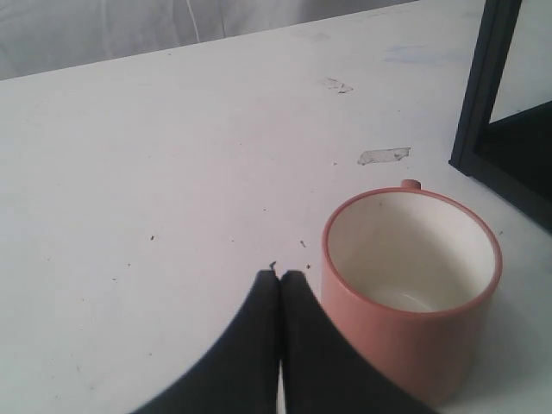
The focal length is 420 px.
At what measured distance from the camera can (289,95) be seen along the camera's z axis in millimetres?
523

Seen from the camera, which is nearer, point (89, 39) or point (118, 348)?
point (118, 348)

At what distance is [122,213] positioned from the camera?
0.374 metres

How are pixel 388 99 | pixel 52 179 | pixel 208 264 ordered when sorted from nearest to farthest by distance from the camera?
pixel 208 264, pixel 52 179, pixel 388 99

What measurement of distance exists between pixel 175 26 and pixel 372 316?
0.663 metres

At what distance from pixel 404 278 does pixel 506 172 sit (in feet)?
0.454

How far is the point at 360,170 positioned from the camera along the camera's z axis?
0.394m

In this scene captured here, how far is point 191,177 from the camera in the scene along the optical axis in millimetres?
407

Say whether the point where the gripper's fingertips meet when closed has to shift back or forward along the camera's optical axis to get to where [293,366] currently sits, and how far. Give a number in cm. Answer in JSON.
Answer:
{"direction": "back", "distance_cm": 4.6}

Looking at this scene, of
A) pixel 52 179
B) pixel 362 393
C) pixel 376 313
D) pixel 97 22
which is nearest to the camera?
pixel 362 393

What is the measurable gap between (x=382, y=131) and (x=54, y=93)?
44.4cm

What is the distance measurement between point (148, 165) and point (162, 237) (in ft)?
0.368

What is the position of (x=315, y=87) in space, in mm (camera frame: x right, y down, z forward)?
(51, -126, 534)

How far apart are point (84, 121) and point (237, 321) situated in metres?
0.495

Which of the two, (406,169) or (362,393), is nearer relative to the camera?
(362,393)

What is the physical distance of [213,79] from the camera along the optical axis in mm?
578

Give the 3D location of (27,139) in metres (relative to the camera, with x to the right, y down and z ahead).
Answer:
(-0.286, -0.056, 0.495)

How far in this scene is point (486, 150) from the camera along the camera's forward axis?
14.39 inches

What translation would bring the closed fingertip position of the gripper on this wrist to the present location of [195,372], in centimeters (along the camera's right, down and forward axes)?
(-1.5, -0.2, -4.9)

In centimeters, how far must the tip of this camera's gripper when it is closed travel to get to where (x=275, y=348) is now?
3.7

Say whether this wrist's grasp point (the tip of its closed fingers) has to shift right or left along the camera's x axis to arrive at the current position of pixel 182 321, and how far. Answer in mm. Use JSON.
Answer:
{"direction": "left", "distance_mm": 63}

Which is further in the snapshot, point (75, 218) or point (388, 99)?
point (388, 99)

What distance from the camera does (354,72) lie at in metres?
0.561

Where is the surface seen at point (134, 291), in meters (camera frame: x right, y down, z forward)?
(-0.101, 0.074, 0.305)

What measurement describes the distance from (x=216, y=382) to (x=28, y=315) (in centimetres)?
28.7

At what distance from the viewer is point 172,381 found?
0.826ft

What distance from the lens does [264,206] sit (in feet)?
1.193
